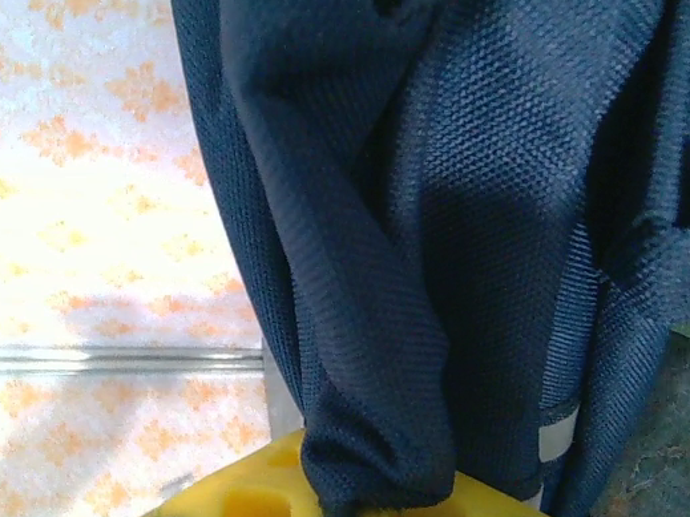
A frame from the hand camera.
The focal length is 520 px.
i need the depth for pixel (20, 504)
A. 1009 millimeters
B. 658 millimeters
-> B
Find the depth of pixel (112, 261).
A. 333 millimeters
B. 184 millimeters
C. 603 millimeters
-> C
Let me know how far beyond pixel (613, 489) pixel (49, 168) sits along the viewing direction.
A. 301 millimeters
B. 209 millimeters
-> B
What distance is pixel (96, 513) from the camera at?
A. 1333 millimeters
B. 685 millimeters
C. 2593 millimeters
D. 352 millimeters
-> B
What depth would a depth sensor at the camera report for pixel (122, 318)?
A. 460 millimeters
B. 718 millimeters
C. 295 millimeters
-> B
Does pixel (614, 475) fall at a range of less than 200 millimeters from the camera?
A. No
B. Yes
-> A
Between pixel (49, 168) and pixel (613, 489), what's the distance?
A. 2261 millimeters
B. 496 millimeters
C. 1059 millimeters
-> B
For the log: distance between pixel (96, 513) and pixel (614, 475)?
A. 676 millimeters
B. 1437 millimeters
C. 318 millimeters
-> A
